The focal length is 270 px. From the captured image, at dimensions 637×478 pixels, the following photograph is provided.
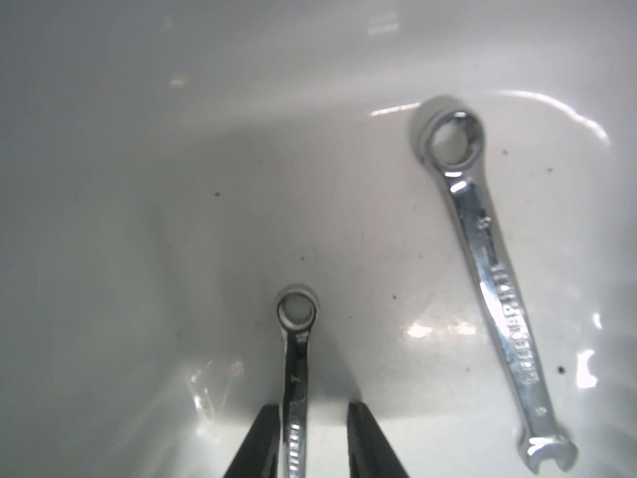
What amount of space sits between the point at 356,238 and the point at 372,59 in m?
0.039

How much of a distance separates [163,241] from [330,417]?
0.236 feet

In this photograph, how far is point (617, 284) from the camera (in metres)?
0.075

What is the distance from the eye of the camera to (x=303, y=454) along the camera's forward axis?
0.280ft

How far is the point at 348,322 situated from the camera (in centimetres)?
7.8

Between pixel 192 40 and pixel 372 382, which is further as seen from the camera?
pixel 372 382

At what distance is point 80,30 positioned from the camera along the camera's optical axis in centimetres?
6.3

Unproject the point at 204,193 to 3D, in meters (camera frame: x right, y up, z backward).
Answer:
(-0.030, 0.011, -0.070)

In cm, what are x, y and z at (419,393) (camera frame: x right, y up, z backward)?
(3.2, -4.7, -8.4)

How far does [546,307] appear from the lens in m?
0.077

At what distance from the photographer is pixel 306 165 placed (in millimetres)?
69

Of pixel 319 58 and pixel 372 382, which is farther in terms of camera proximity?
pixel 372 382

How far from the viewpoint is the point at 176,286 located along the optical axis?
75 mm

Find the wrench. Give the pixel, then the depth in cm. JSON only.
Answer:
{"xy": [295, 373], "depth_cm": 8.0}

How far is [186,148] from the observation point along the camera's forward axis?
6.7 centimetres

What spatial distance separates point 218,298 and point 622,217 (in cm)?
10.9

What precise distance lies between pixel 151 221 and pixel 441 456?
0.384 feet

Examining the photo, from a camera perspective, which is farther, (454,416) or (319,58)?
(454,416)
